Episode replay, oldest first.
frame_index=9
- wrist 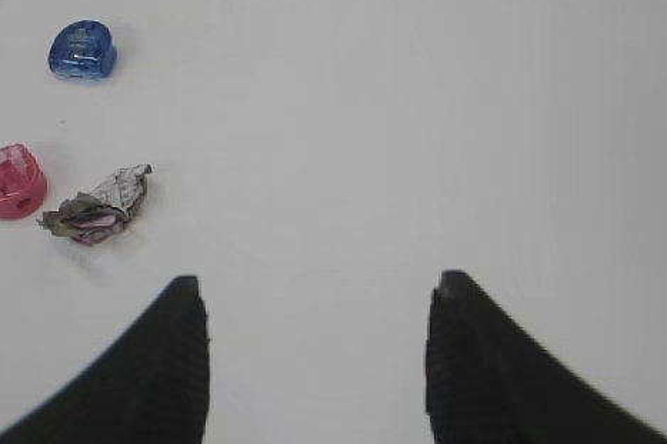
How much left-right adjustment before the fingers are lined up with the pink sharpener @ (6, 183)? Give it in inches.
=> left: 6.4
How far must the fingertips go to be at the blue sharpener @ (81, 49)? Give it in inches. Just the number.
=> 14.4
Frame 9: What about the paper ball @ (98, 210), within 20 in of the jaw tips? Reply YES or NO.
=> YES
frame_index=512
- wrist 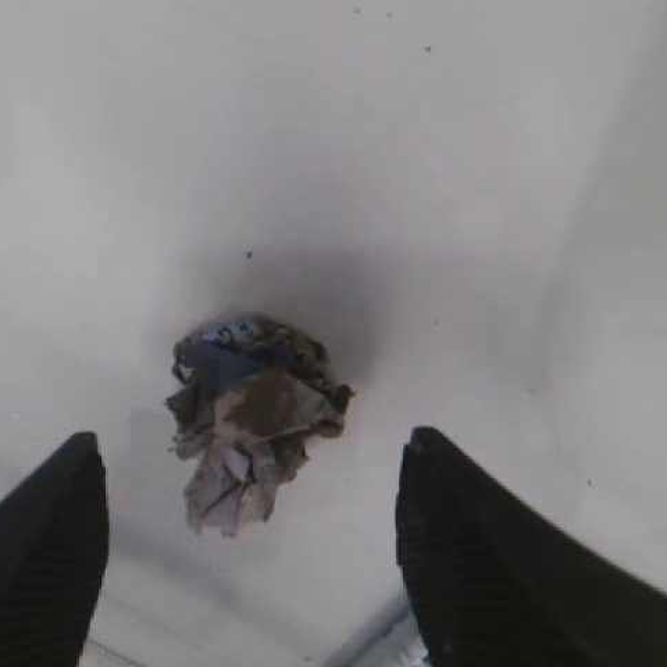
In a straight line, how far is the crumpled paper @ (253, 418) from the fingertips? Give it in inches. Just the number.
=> 0.2
